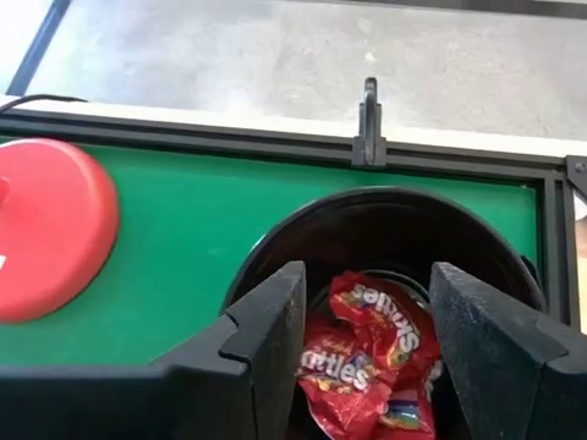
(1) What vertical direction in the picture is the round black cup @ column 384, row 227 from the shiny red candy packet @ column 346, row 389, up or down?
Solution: up
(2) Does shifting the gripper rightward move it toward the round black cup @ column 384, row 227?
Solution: Yes
